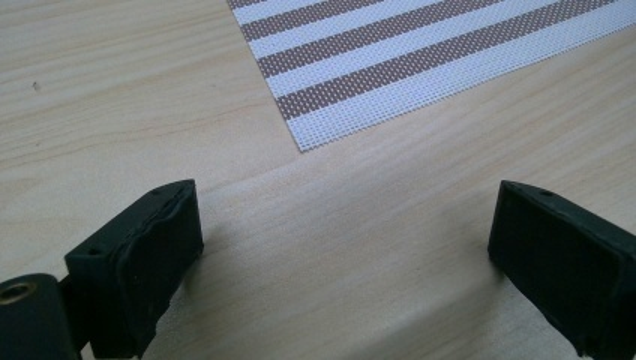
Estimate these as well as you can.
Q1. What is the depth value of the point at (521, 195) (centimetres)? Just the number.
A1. 7.4

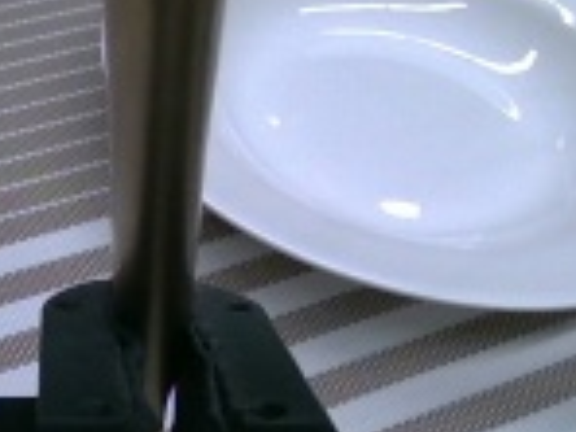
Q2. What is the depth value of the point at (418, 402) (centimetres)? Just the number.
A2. 25.0

